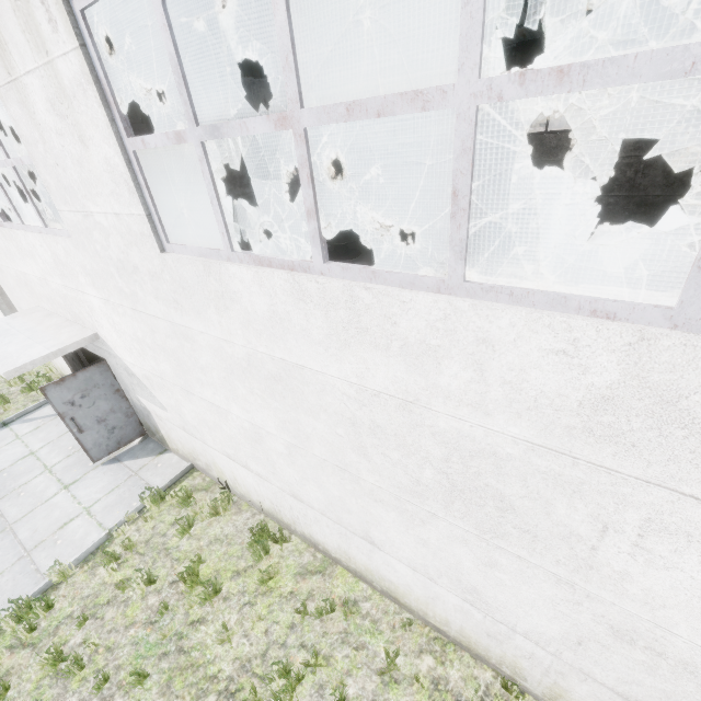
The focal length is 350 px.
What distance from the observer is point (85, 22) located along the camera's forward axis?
2914 mm

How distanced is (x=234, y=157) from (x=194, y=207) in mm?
2903

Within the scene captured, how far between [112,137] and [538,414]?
14.5ft

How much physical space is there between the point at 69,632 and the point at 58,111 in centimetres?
695

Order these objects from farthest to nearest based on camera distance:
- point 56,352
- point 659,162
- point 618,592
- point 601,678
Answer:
1. point 659,162
2. point 56,352
3. point 601,678
4. point 618,592

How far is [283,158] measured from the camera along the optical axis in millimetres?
16484

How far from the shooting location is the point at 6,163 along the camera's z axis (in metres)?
5.35

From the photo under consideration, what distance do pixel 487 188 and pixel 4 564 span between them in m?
19.7

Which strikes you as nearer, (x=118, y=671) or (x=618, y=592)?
(x=618, y=592)

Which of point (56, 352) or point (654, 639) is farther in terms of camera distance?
point (56, 352)

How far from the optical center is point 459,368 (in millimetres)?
2418

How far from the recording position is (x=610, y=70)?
1383 millimetres

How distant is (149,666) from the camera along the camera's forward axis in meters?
4.76

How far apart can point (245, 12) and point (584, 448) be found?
1255cm

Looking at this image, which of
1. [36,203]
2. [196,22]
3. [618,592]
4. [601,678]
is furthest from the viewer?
[196,22]

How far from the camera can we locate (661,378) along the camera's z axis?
1.76 metres

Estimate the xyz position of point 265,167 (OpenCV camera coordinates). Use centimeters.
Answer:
(-383, -827, 1580)

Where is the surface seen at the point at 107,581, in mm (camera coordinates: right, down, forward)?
(-3999, 3800, 5777)

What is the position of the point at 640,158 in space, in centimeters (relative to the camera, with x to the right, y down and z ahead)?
(1074, -713, 1299)

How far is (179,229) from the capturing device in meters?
13.2

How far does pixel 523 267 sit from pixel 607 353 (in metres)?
10.3

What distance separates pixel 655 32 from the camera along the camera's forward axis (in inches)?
448

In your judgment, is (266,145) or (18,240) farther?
(266,145)
